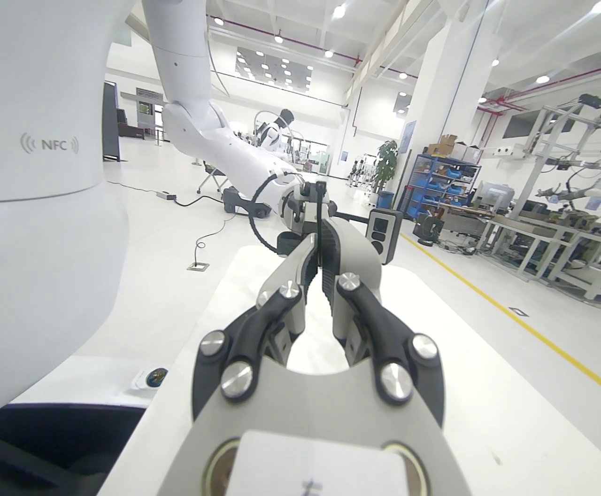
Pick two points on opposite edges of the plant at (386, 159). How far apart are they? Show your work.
Actual size ≈ 124.9 cm
Endpoints: (382, 189), (390, 140)
Size in pixels = sqrt((390 - 382)^2 + (189 - 140)^2) = 50 px
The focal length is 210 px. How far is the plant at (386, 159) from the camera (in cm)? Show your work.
Distance from the camera = focal length * actual size / size in pixels = 210 * 124.9 / 50 = 524.6 cm
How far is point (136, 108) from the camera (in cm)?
547.7
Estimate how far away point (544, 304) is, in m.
2.283
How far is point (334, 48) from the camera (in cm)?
616.5
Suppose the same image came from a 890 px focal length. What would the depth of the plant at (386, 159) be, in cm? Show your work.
Distance from the camera = focal length * actual size / size in pixels = 890 * 124.9 / 50 = 2223.2 cm
